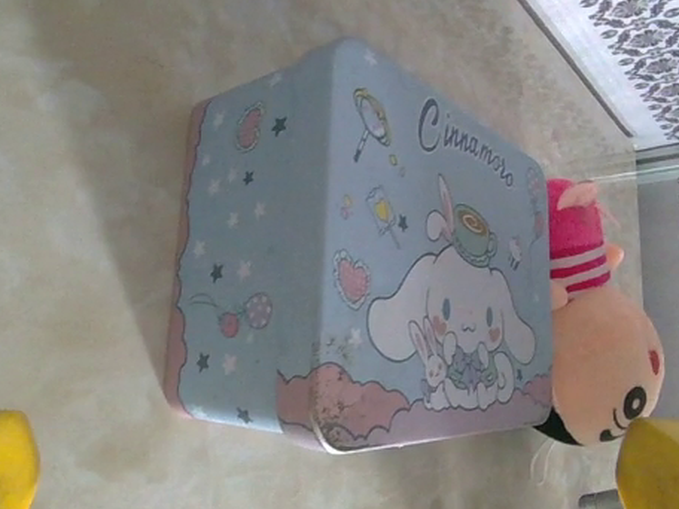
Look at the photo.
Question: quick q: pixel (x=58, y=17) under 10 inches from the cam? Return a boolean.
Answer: True

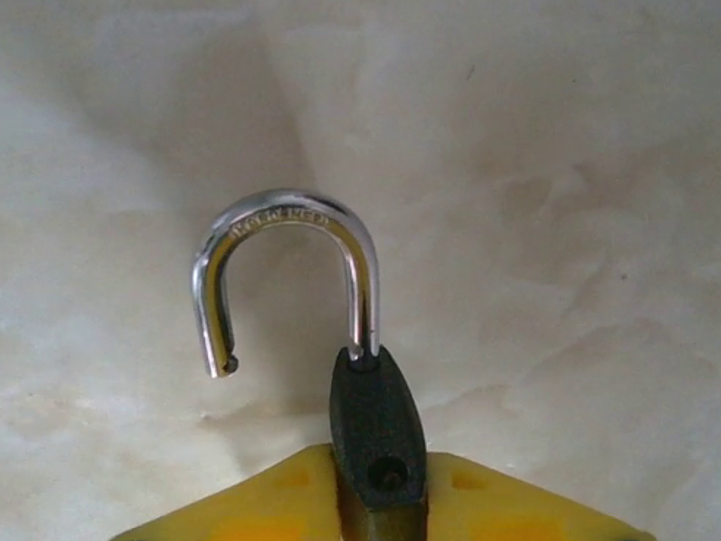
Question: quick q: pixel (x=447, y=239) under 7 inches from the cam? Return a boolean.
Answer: True

